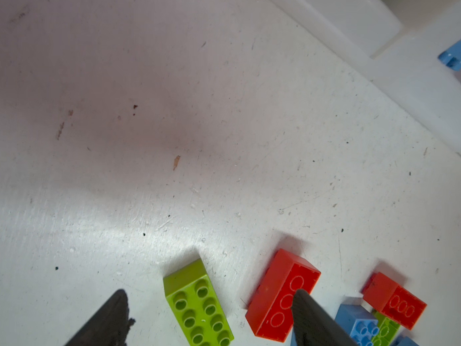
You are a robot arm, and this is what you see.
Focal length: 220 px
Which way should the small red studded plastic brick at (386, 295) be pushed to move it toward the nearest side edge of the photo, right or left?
right
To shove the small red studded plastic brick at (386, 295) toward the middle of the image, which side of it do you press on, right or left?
right
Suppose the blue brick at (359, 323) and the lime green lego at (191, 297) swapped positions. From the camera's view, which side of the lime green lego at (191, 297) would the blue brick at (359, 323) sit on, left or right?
left
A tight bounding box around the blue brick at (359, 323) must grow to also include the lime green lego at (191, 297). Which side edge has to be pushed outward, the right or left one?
left
